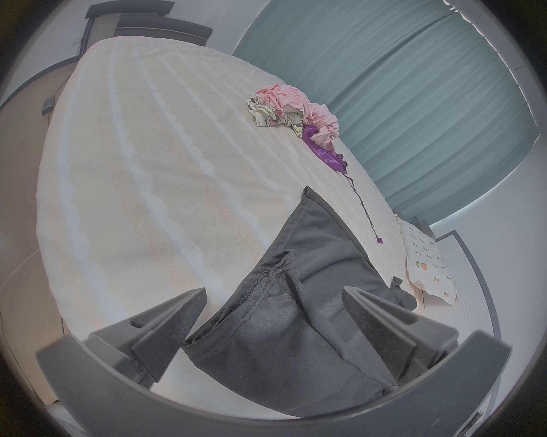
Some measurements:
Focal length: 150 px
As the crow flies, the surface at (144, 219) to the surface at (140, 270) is 44 millimetres.
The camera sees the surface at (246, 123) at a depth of 280 millimetres.
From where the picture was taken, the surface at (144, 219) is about 104 millimetres away.
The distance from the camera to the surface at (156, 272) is 94 millimetres.
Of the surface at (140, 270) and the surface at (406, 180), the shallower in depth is the surface at (140, 270).
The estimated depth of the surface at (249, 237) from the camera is 163 millimetres.
